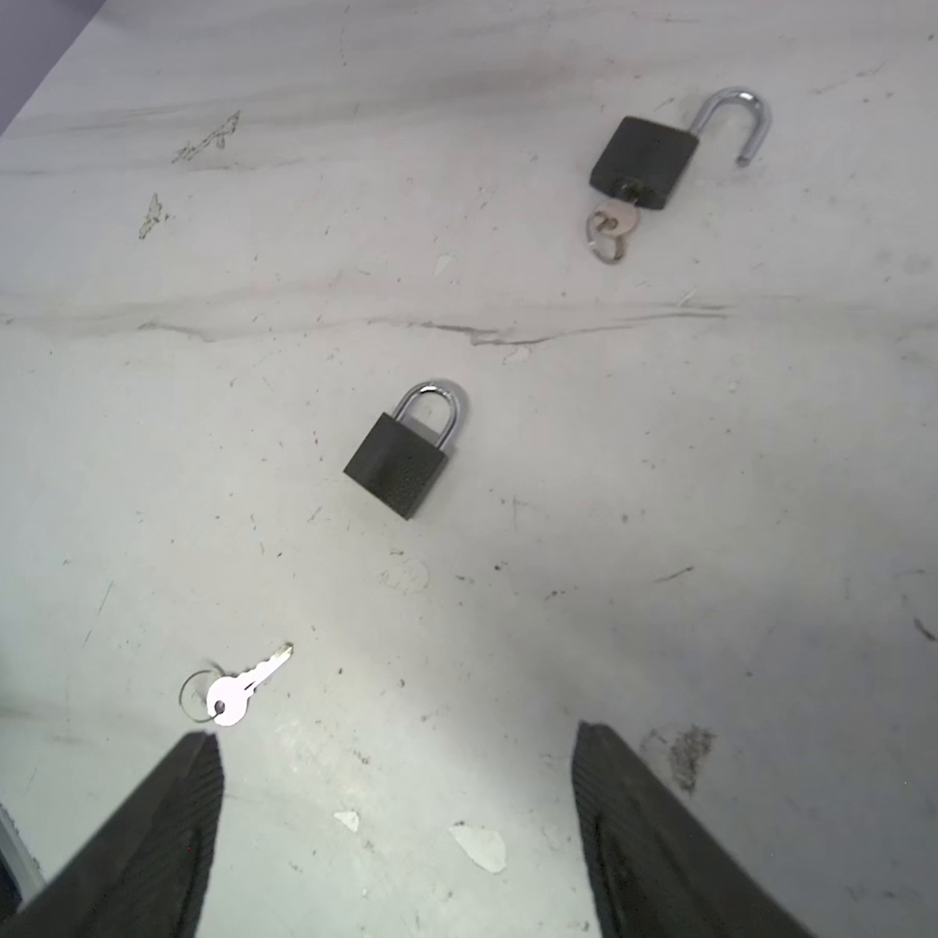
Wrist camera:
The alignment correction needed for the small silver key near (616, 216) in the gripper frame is 9.5 centimetres right and 7.2 centimetres up.
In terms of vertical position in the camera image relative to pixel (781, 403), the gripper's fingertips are further down.
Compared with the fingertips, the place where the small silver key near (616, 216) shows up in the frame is higher.
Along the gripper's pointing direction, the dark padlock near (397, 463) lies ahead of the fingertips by 11.7 centimetres.
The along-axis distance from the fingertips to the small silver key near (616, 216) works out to 17.1 centimetres.
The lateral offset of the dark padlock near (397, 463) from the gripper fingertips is 0.4 centimetres right.
